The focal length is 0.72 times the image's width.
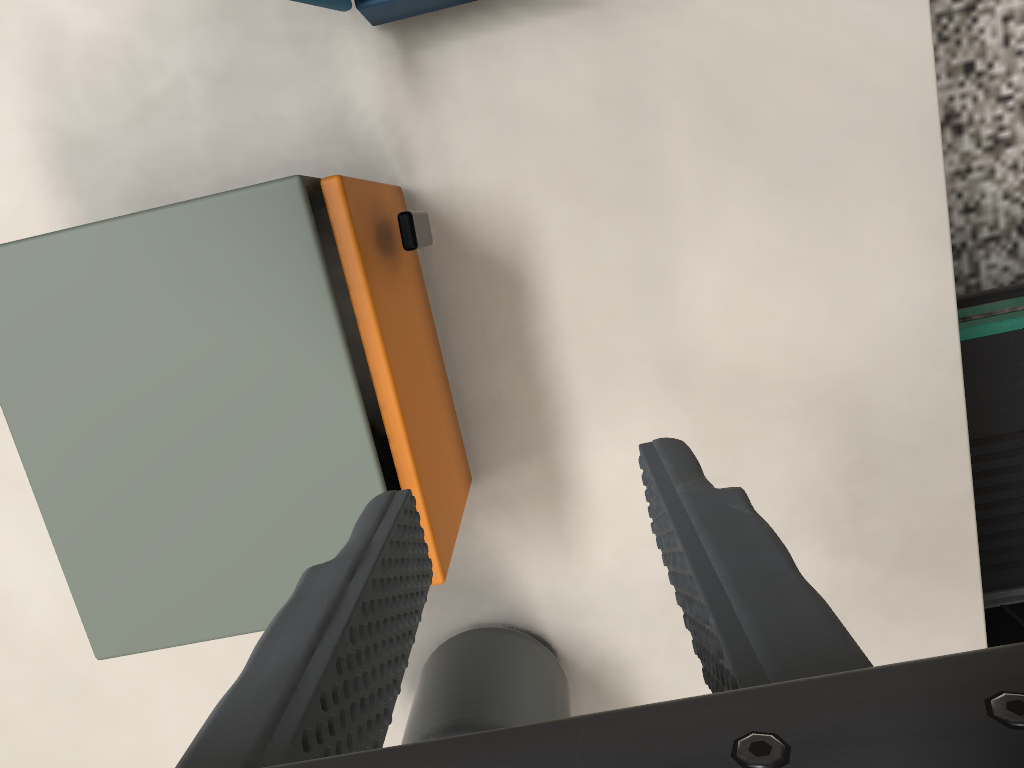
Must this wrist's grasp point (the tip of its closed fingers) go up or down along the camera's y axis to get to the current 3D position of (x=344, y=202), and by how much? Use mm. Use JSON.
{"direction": "up", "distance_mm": 93}

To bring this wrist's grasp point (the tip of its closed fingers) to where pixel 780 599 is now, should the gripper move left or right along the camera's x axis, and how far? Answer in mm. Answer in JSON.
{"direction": "right", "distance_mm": 31}

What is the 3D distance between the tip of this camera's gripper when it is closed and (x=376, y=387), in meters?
0.106

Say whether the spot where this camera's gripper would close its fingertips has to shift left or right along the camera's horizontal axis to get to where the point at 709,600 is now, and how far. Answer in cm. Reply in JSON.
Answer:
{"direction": "right", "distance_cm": 2.3}

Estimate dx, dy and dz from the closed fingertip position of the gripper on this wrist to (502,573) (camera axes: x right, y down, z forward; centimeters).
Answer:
(-1.0, 7.2, 22.3)

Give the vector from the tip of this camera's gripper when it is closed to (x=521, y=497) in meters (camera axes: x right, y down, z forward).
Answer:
(0.000, 0.029, 0.213)

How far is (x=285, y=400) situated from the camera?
26.4cm

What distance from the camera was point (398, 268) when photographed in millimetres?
317

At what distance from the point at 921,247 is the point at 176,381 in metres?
0.336

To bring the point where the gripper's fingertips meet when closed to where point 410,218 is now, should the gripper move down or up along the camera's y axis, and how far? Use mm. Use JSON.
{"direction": "up", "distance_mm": 94}

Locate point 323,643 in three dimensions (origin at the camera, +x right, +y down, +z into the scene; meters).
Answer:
(-0.030, 0.041, 0.118)

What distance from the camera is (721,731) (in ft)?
0.213

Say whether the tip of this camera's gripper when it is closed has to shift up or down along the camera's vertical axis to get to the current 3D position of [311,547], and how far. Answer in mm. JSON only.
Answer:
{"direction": "down", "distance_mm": 29}

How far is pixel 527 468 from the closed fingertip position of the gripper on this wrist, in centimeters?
20.9

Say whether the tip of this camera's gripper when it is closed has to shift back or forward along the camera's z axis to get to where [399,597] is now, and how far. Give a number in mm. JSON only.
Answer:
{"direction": "back", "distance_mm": 29}

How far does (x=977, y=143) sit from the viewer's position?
1094 mm

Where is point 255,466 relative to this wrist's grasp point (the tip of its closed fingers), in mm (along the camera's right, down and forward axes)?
(-98, -1, 87)

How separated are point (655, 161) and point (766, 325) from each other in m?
0.098

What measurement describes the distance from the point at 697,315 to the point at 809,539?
136 mm

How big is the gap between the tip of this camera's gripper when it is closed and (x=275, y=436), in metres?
0.123
